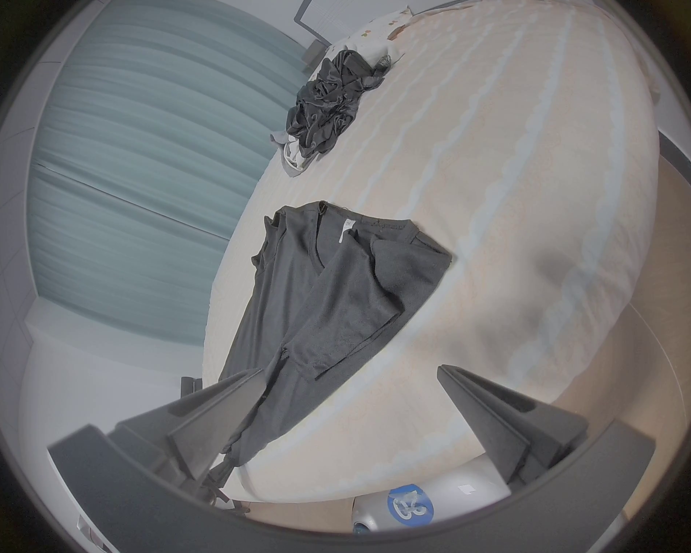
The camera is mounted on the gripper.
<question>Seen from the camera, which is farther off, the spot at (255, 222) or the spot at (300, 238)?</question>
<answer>spot at (255, 222)</answer>
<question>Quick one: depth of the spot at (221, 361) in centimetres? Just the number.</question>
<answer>54.9</answer>
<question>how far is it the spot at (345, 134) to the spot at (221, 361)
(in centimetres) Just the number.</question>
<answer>76.2</answer>
